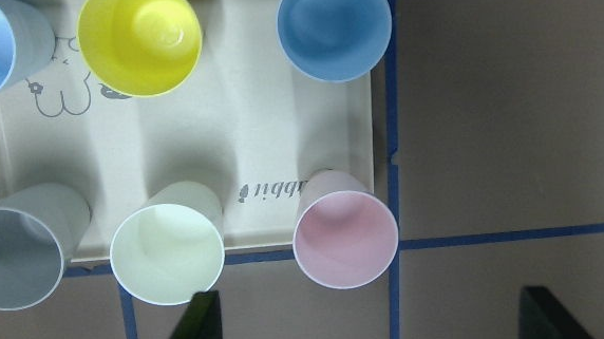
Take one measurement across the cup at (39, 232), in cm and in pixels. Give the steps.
True span: about 7.8 cm
Endpoints: (39, 185), (39, 302)
Span in the image = 302 - 185 = 117 px
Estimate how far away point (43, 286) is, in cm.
31.0
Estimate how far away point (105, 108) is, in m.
0.35
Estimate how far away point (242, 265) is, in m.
0.40
